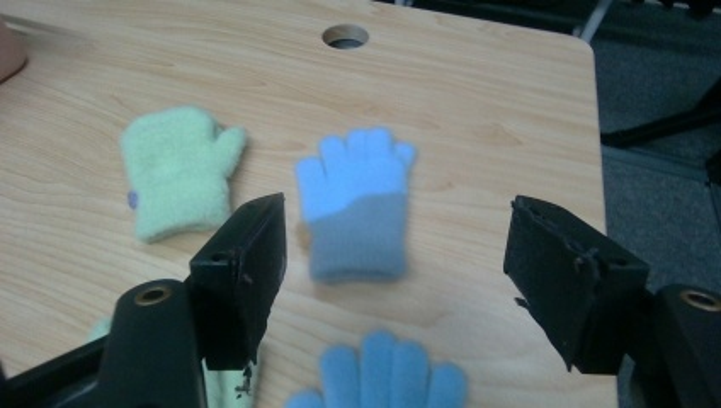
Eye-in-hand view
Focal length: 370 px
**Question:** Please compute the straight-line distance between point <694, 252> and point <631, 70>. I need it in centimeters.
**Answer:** 78.8

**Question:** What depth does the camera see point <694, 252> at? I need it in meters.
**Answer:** 0.921

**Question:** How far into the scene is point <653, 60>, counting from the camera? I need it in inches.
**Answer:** 55.8

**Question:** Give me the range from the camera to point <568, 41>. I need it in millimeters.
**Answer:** 390

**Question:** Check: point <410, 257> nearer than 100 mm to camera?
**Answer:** no

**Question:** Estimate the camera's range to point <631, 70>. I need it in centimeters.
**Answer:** 137.2

